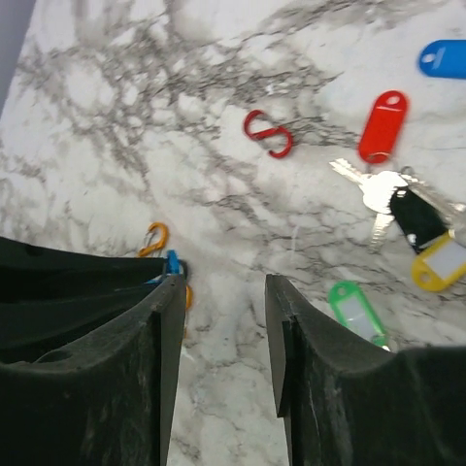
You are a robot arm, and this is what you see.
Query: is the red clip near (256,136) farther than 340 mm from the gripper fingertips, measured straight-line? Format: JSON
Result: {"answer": false}
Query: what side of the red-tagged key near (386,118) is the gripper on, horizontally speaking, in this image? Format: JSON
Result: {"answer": "left"}
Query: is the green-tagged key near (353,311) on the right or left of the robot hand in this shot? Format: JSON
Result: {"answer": "right"}
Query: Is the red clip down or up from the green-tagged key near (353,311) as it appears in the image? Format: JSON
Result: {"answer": "up"}
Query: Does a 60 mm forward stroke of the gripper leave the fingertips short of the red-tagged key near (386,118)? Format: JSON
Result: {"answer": true}
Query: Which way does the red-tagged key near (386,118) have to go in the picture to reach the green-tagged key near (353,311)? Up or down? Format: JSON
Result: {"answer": "down"}
